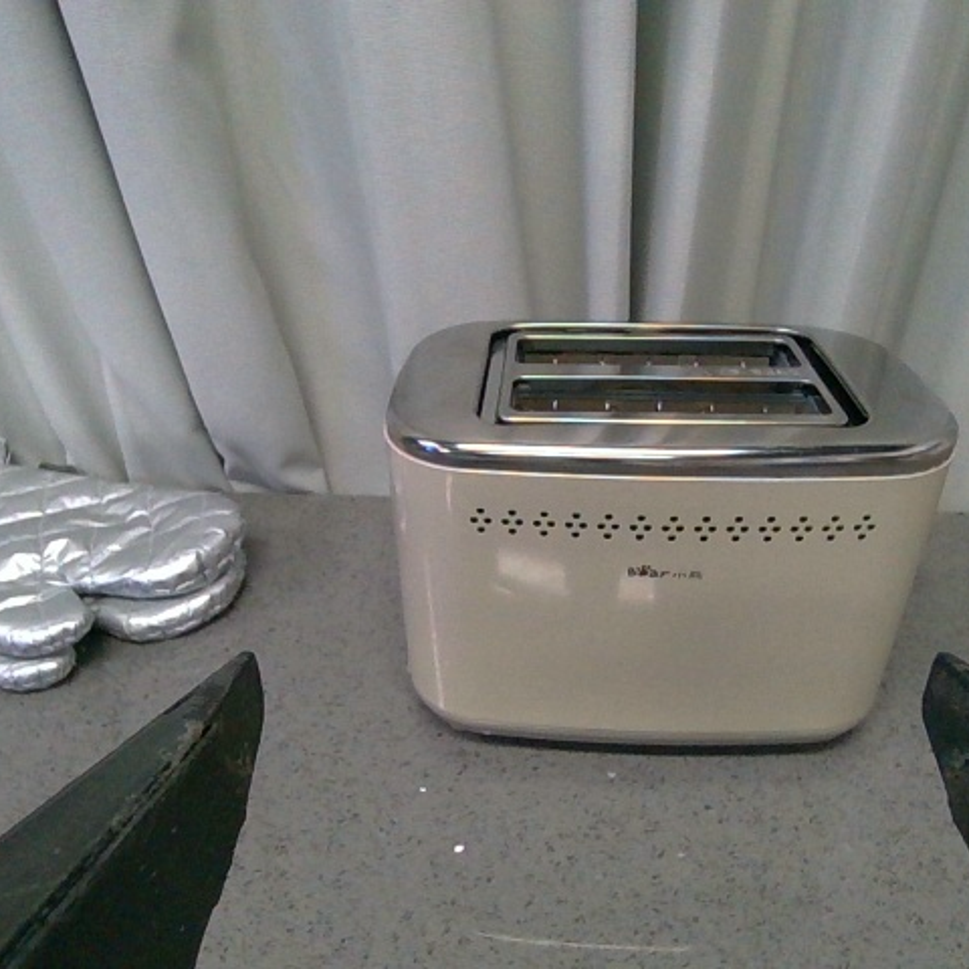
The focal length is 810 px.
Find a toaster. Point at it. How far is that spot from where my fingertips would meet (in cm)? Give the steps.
Where the fingertips would meet: pixel (574, 674), depth ≈ 10.0 cm
Toaster: pixel (661, 523), depth ≈ 33.7 cm
Ahead = object depth − fingertip depth = 33.7 − 10.0 = 23.7 cm
Right of the fingertips ≈ 5.5 cm
Down from the fingertips ≈ -1.0 cm
Total distance = √(ahead² + right² + down²) = √(23.7² + 5.5² + (-1.0)²) = 24.4 cm
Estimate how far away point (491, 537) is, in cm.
34.4
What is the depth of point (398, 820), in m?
0.382
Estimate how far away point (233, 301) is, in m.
0.547
